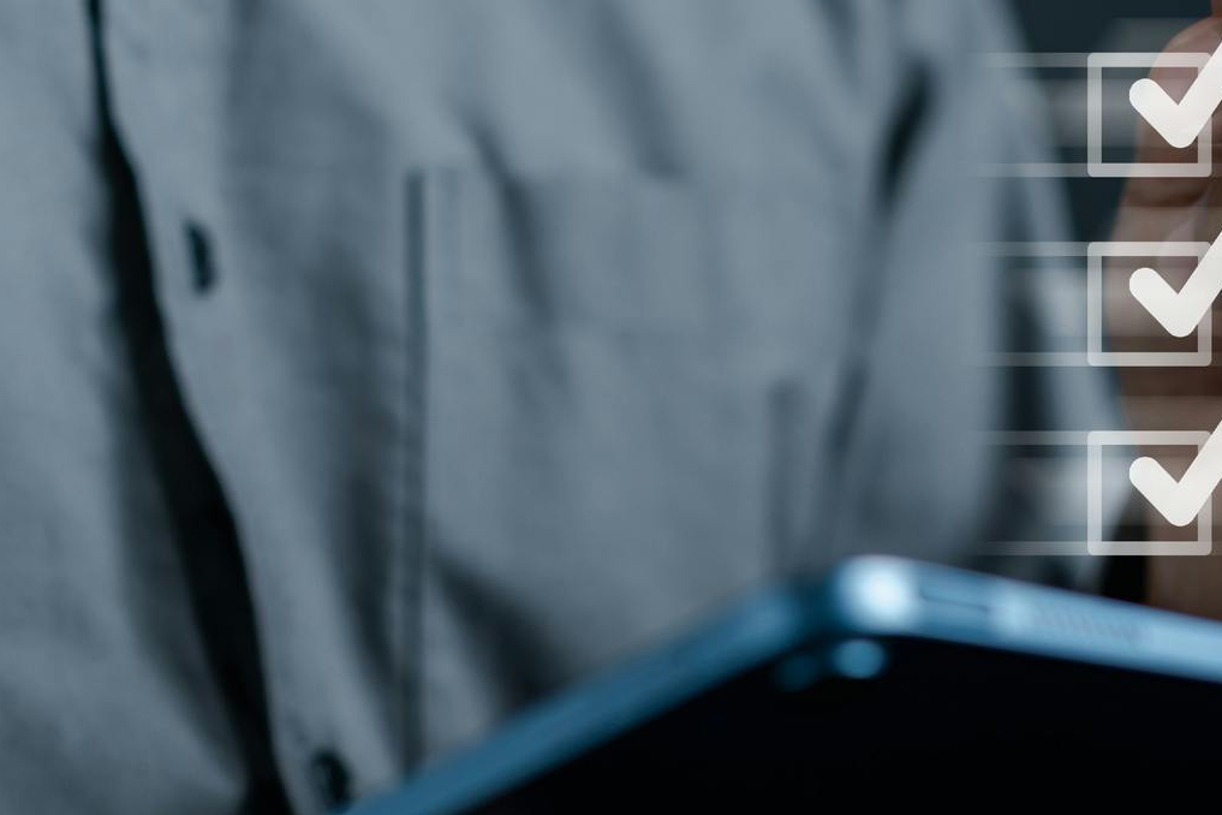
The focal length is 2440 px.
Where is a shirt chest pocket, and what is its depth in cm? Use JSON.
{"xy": [612, 416], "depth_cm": 48.6}
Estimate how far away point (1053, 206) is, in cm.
56.2
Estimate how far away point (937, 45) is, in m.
0.55
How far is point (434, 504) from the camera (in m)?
0.46
